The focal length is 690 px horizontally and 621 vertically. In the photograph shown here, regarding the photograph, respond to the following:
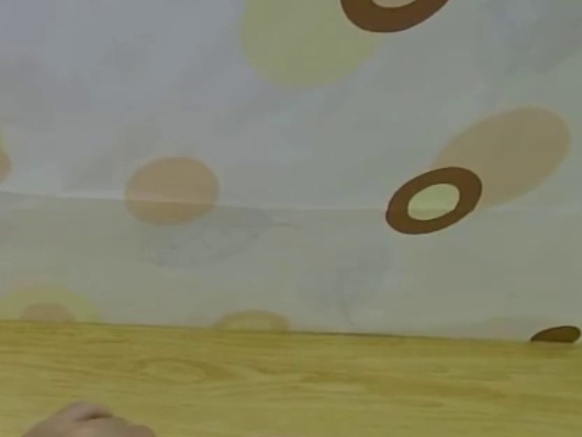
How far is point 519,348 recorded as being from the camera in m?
0.770

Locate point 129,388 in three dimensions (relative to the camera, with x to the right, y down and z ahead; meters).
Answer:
(-0.135, 0.166, 0.597)

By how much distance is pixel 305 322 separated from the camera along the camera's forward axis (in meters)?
0.704

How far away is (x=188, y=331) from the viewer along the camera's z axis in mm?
675

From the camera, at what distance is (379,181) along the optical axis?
1.971 feet

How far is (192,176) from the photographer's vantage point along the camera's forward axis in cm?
55.3

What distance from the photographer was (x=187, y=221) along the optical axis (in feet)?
1.913

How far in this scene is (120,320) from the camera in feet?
2.166

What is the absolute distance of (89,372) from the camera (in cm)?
60.3

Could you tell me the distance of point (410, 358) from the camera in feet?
2.357

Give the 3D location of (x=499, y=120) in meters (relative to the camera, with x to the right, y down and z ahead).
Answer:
(0.141, -0.075, 0.595)
